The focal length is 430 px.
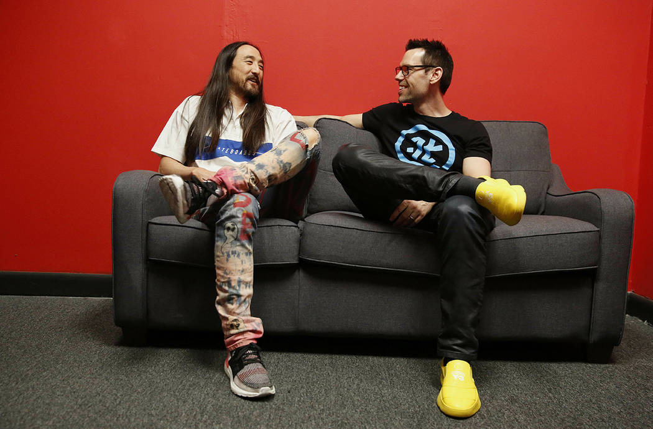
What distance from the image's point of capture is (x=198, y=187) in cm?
120

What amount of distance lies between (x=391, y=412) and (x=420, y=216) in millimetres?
590

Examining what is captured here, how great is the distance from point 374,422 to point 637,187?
197 cm

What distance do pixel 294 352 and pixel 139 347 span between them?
525 millimetres

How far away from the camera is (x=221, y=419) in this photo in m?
1.03

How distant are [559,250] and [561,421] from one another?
529 millimetres

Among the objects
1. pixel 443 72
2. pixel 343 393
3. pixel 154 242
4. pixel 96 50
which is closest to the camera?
pixel 343 393

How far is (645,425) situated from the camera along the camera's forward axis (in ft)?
3.48

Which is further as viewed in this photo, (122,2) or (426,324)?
(122,2)

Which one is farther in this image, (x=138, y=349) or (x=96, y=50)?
(x=96, y=50)

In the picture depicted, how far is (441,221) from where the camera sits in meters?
1.27

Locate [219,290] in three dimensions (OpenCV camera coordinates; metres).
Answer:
(-0.31, 0.22, 1.24)

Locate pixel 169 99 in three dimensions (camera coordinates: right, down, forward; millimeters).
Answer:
(-783, -572, 2156)

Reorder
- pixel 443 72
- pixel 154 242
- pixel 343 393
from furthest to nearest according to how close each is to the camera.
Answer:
pixel 443 72, pixel 154 242, pixel 343 393

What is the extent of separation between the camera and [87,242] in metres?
2.19

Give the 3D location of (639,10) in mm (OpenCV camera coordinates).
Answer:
(1550, -1013, 2146)

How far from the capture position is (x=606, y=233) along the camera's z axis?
1414 mm

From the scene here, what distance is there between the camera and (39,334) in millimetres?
1544

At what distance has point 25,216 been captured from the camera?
85.6 inches

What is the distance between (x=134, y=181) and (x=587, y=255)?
58.9 inches

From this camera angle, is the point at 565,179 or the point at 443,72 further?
the point at 565,179

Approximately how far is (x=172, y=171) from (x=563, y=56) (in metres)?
1.96

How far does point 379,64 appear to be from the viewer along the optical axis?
2189 millimetres
